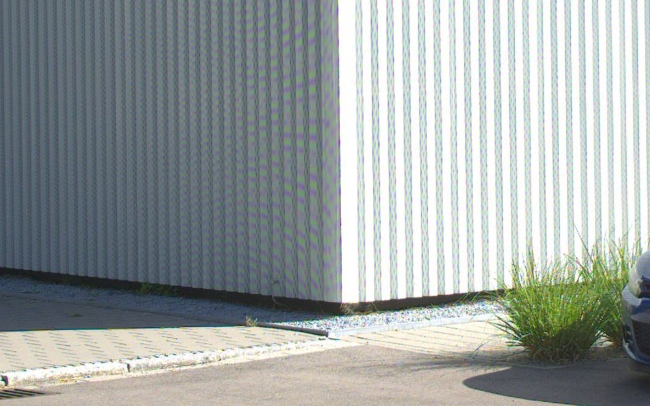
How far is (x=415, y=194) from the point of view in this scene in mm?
15086

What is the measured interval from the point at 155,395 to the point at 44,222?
20.6 ft

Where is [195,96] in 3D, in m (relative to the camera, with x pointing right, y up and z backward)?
(-1.00, 0.82, -16.29)

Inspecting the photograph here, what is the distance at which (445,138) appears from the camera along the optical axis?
15.3 metres

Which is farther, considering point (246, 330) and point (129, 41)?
point (129, 41)

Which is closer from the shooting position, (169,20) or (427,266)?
(427,266)

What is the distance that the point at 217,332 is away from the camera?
48.7 ft

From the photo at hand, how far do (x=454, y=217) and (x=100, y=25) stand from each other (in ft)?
12.5

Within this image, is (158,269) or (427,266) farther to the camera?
(158,269)

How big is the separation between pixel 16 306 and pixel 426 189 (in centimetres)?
385

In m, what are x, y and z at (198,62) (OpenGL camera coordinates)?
(-0.98, 1.08, -16.25)

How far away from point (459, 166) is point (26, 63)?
476cm

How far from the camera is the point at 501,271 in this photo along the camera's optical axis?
1563 cm

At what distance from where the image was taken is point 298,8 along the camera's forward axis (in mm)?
15250

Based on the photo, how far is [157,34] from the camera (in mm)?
16597

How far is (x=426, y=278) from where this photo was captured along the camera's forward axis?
49.8ft

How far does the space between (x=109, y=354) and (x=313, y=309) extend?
2.12m

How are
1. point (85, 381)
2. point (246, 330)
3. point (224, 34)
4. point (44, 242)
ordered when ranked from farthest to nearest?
point (44, 242) > point (224, 34) > point (246, 330) > point (85, 381)

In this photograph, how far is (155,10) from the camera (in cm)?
1668

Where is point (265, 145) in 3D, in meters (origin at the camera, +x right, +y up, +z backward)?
(-0.44, 0.42, -15.61)

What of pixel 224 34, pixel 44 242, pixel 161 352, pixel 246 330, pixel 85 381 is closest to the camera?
pixel 85 381

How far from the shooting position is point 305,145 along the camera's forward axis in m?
15.2

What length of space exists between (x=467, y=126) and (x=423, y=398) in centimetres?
411
